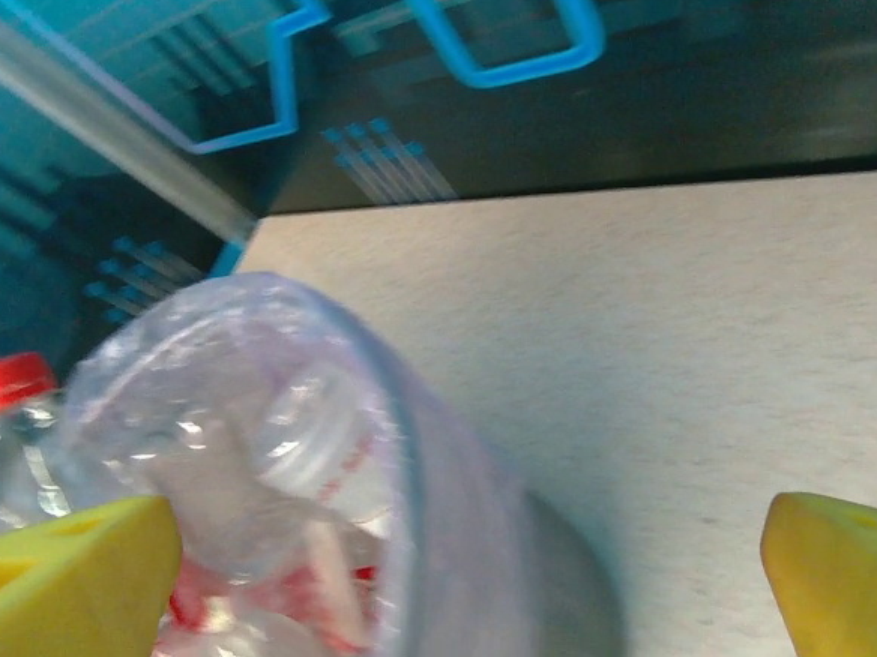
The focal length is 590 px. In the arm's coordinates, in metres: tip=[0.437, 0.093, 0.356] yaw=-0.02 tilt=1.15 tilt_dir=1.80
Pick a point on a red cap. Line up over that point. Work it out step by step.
Red cap: at (9, 380)
Spot straight below the gripper: below the picture
Error right in the picture ≈ -0.197 m
Error up in the picture ≈ 0.080 m
Picture right, in the arm's axes = (cos(yaw), sin(yaw)) = (cos(-0.02), sin(-0.02)) = (1.000, -0.020)
Picture up, in the arm's axes = (-sin(yaw), cos(yaw)) = (0.020, 1.000)
Move = error right * picture right + error up * picture up = -0.197 * (1.000, -0.020) + 0.080 * (0.020, 1.000) = (-0.195, 0.084) m
Target = tip + move = (0.437, 0.093) + (-0.195, 0.084) = (0.242, 0.177) m
Length of the move = sqrt((-0.195)^2 + 0.084^2) = 0.212 m
Lined up before the move (within 0.02 m)? 0.212 >= 0.02, so no
